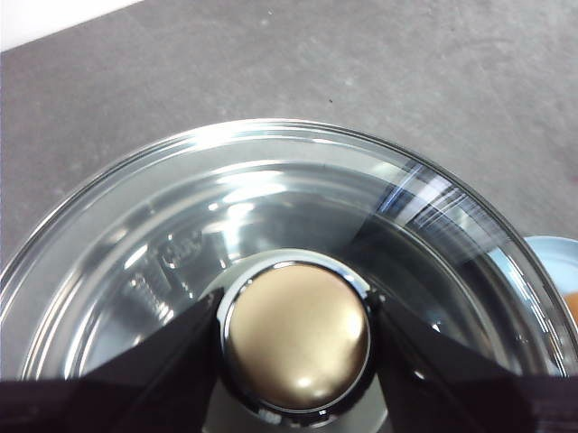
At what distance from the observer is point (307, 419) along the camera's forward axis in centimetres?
9.9

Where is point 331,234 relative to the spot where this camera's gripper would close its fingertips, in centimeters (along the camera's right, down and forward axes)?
(1.7, -1.8, 6.0)

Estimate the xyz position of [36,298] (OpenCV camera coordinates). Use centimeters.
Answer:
(-9.9, 3.1, 15.8)

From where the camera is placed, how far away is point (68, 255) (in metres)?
0.166

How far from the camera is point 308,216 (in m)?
0.194

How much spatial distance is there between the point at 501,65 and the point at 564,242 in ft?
0.866

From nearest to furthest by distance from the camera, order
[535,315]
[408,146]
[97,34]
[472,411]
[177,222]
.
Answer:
[472,411] → [535,315] → [177,222] → [408,146] → [97,34]

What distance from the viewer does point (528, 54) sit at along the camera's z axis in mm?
533

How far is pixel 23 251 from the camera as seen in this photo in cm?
15.7

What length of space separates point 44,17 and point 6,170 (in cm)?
21.7

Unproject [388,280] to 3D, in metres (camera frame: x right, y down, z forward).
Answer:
(0.042, 0.028, 0.185)

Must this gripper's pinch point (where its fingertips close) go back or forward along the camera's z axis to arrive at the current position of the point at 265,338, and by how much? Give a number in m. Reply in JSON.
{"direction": "back", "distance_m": 0.028}

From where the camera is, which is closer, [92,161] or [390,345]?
[390,345]

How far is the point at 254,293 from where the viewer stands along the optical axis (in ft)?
0.360

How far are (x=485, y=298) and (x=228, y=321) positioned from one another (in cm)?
11.1

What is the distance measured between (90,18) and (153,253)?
0.477m

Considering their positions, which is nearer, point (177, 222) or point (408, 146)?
point (177, 222)

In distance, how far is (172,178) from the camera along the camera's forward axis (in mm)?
184

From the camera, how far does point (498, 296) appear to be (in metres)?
0.164

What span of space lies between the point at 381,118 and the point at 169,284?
0.343 metres

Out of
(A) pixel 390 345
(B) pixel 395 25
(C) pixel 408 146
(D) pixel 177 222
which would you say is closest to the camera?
(A) pixel 390 345

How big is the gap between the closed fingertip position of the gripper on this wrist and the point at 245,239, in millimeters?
66

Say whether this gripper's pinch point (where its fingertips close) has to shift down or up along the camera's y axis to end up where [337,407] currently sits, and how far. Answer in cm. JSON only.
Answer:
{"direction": "down", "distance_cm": 2.0}

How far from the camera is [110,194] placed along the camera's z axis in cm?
17.6

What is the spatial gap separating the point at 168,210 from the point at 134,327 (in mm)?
53

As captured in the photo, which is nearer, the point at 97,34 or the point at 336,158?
the point at 336,158

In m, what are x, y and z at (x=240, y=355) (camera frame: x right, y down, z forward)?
(-0.014, 0.035, 0.103)
